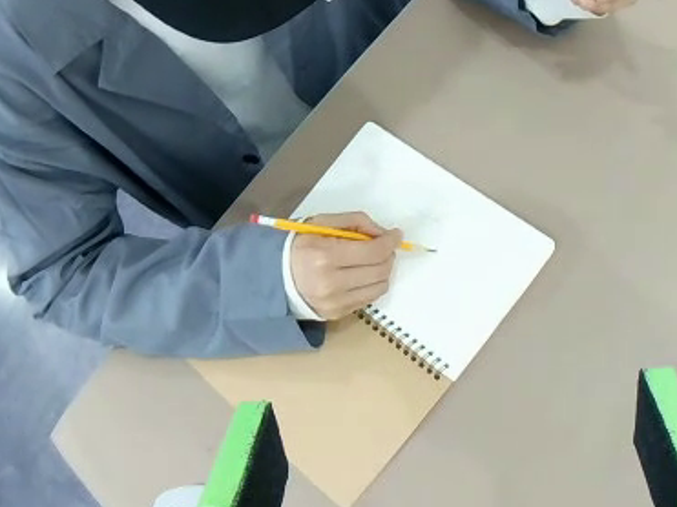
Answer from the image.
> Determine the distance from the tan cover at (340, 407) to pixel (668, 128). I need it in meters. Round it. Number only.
0.37
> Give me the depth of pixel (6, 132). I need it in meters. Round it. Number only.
0.51
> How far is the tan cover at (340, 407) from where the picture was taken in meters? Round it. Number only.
0.55
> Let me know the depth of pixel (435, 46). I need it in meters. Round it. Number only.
0.61
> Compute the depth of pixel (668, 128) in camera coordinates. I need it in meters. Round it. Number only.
0.52
